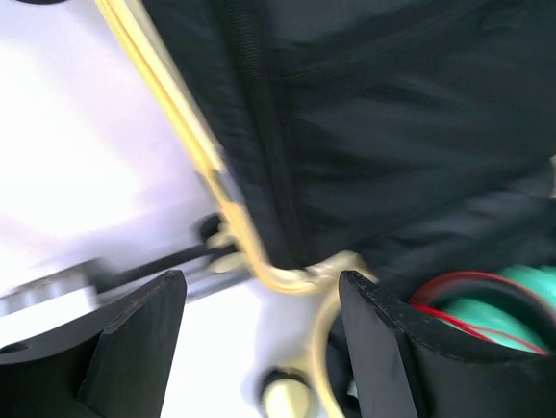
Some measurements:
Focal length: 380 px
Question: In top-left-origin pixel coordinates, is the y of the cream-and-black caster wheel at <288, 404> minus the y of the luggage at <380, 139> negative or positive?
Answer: positive

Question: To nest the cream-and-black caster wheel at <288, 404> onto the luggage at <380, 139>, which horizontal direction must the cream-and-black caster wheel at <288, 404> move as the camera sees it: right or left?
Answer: right

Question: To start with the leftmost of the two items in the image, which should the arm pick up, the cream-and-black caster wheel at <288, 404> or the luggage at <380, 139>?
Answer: the cream-and-black caster wheel

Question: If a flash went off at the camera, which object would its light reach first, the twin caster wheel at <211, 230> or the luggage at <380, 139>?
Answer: the luggage

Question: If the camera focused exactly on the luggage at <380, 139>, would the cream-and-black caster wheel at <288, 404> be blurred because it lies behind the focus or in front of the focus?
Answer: behind the focus

